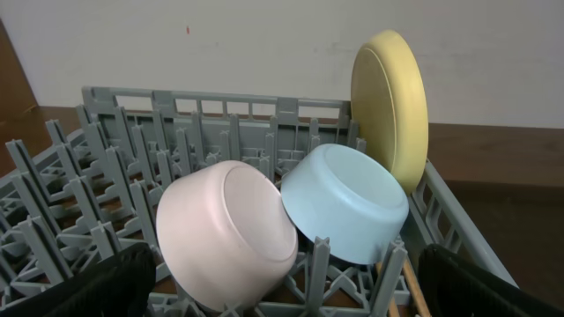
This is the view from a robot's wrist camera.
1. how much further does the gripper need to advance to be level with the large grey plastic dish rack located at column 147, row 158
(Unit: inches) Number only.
10.0
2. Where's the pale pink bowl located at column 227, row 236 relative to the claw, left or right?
left
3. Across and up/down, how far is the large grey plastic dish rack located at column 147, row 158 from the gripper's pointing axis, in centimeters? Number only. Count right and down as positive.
-17.3, 8.6
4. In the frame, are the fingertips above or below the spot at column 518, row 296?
above
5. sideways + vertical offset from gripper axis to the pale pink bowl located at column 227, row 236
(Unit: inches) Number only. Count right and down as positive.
-1.4, 2.0
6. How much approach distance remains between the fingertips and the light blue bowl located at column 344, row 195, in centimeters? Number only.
11.2
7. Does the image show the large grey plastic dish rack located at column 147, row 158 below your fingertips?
no
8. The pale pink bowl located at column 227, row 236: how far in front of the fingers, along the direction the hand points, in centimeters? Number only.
6.8
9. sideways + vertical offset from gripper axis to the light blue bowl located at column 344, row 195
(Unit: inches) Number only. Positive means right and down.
1.8, 1.9
